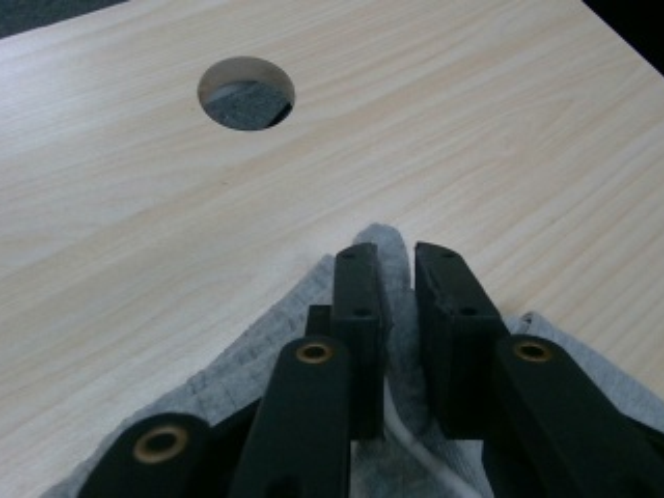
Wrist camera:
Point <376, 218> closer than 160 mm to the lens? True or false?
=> false
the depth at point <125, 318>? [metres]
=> Close to 0.189 m.
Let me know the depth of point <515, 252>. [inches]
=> Maybe 9.0 in.
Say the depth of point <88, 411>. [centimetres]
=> Approximately 17.4 cm.
